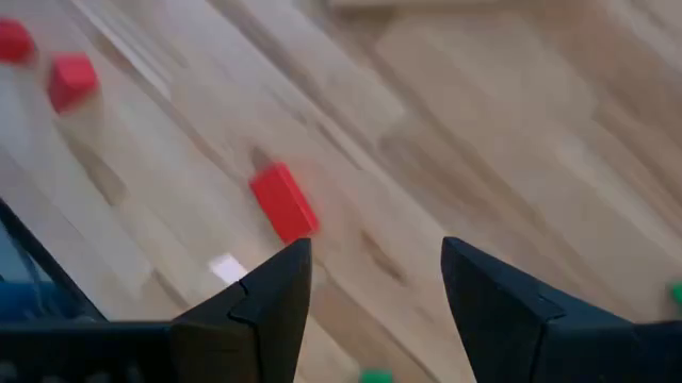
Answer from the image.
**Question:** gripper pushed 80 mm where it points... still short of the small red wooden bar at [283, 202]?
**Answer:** yes

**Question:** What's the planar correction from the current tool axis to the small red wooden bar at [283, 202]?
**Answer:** left by 6.1 cm; down by 4.7 cm

